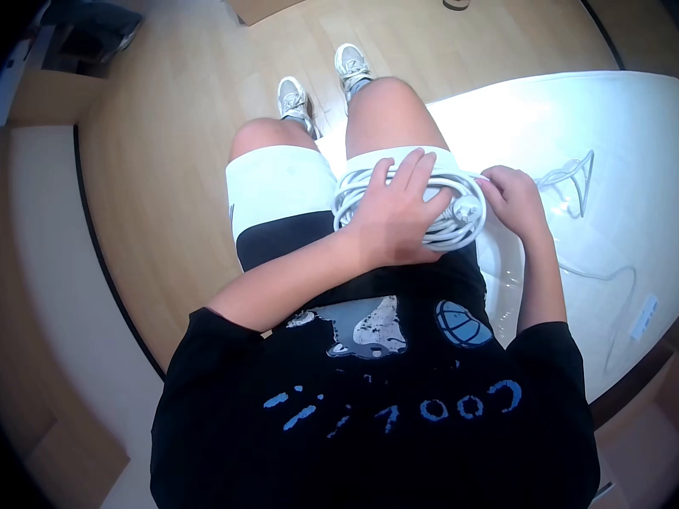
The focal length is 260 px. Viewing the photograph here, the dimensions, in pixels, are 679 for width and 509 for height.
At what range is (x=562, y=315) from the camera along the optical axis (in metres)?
0.275

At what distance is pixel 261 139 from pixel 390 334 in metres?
0.332

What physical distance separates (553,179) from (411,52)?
814 millimetres

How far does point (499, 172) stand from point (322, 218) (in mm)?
275

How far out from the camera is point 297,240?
42.3 centimetres

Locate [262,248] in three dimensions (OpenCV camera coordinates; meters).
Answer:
(-0.128, -0.009, 0.423)

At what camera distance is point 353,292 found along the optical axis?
355 millimetres

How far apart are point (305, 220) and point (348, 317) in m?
0.168

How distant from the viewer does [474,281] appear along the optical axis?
1.199 ft

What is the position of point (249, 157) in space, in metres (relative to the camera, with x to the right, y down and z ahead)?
(-0.138, -0.144, 0.359)

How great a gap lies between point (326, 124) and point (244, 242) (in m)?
0.672

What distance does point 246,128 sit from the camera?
1.220 feet

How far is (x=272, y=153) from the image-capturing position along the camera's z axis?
359mm

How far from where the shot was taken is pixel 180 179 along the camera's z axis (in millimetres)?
1002

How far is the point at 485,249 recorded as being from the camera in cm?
47.0

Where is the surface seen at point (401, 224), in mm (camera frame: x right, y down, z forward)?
(72, -34, 295)

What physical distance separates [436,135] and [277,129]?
249mm

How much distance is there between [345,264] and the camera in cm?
29.7
